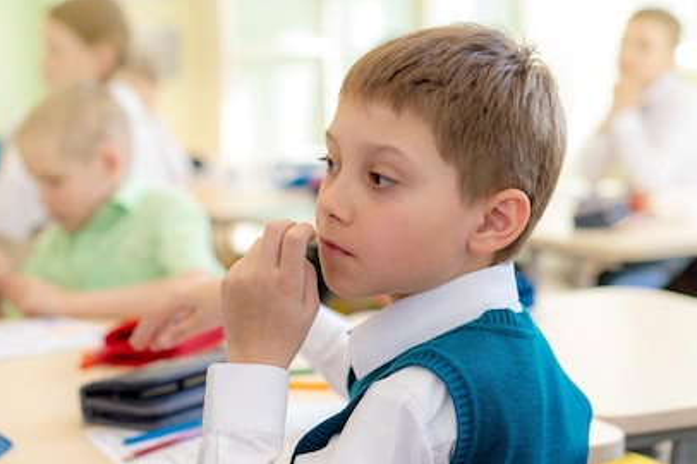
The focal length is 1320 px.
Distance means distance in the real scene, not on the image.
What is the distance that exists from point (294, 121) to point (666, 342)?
4600 millimetres

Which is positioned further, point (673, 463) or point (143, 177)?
point (143, 177)

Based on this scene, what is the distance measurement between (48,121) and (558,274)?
3145 millimetres

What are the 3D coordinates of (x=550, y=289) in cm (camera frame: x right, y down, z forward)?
(82, 23, 541)

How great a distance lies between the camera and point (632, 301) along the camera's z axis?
2.53 meters

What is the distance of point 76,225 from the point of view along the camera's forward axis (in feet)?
8.66

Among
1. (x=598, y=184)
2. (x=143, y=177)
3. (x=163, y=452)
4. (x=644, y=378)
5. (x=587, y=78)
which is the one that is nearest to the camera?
(x=163, y=452)

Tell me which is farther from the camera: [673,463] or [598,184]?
[598,184]

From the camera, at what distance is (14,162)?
12.5 ft

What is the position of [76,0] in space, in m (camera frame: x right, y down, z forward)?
(-0.80, -0.68, 3.85)

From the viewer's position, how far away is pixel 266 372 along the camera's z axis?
1.26 metres

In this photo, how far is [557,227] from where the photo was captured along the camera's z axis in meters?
3.74

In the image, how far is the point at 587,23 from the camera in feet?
22.1

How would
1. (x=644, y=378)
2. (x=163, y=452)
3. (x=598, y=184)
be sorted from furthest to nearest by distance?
(x=598, y=184), (x=644, y=378), (x=163, y=452)

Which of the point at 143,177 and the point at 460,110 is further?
the point at 143,177

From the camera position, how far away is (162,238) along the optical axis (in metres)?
2.56

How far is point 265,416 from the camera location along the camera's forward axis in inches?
49.4

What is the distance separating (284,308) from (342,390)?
1.68 ft

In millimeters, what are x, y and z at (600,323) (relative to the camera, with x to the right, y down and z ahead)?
(440, 161, 2330)

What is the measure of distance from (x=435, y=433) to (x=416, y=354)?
8 centimetres

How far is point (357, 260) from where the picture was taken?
1.27 meters

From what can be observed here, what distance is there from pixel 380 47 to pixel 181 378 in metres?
0.60

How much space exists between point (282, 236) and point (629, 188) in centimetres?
338
